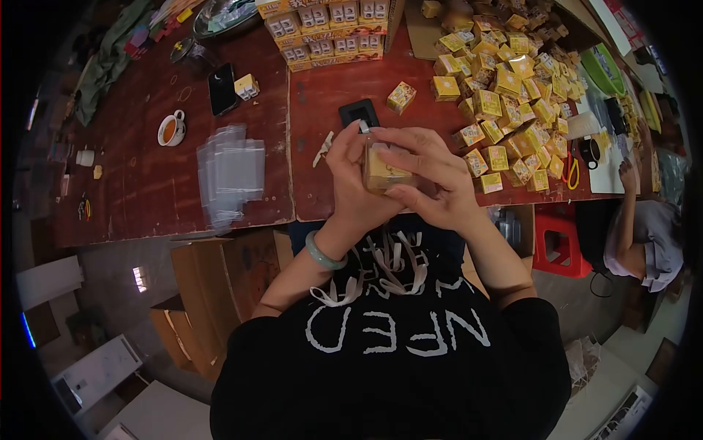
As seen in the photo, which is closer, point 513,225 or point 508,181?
point 508,181

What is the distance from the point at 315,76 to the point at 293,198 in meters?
0.269

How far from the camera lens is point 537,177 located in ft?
1.213

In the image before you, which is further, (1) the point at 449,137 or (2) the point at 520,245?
(2) the point at 520,245

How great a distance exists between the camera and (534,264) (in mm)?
897

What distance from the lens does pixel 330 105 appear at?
0.408 m

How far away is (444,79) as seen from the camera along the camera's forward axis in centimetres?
35.9

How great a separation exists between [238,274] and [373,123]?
555 mm

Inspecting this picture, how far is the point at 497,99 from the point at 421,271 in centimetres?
35.2

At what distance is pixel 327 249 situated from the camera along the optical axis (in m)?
0.295

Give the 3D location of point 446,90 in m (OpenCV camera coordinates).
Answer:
(0.179, -0.262, 0.361)

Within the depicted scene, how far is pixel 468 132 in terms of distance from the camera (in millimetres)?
356

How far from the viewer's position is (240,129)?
15.70 inches

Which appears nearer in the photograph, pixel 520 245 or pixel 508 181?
pixel 508 181

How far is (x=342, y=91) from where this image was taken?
1.330 feet

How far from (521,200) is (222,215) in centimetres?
65.8

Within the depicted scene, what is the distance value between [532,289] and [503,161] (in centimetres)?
25.5

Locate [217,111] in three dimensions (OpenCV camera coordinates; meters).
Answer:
(-0.311, -0.251, 0.389)

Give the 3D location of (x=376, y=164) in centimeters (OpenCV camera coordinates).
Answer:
(2.1, -6.0, 22.2)

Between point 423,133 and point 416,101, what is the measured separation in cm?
25.8

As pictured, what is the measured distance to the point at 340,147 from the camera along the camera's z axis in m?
0.204
